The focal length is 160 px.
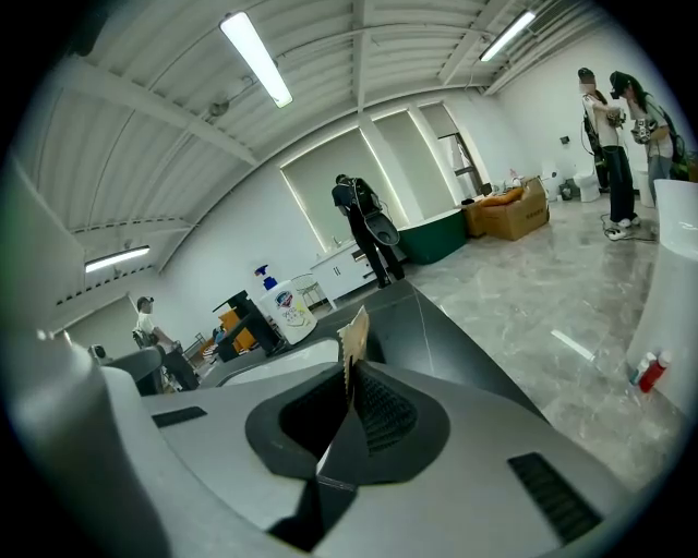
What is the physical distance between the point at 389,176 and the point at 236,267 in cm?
333.4

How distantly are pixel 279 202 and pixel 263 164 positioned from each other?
2.660 feet

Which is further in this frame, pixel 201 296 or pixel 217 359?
pixel 201 296

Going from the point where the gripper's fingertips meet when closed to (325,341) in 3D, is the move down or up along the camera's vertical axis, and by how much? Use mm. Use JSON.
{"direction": "down", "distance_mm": 83}

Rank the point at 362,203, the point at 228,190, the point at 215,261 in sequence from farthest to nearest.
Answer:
1. the point at 215,261
2. the point at 228,190
3. the point at 362,203

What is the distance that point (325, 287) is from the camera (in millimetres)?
2534

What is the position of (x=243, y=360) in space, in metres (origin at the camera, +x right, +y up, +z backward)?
(-0.351, -0.260, -0.451)

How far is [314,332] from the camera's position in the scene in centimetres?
41.1

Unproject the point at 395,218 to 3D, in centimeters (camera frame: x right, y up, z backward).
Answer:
(78.3, 111.1, -279.5)

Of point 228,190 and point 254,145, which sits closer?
point 254,145

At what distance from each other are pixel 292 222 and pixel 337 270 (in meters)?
1.223

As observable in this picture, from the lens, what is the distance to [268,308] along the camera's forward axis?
36.3 cm

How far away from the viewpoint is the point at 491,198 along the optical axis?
1651 mm

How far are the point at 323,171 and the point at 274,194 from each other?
95.5 cm

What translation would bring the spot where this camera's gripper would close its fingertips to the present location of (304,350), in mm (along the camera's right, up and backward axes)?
(-101, -108, -250)

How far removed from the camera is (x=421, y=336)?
231 mm

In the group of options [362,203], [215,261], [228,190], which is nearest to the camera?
[362,203]

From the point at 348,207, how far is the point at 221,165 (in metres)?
2.229

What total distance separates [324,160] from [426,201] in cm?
197.3

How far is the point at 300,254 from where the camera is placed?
286.5cm

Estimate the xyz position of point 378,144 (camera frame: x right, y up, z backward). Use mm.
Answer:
(475, 2367, -2367)

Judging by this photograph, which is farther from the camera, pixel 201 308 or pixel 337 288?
pixel 201 308

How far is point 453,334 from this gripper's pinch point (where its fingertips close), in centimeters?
17.6

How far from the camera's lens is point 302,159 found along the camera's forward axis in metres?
2.492

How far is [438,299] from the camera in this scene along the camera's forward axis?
1.513 m

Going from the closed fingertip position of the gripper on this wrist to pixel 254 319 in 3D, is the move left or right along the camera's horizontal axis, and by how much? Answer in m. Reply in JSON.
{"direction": "left", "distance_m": 0.249}

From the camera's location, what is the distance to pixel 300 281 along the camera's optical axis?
2.974 meters
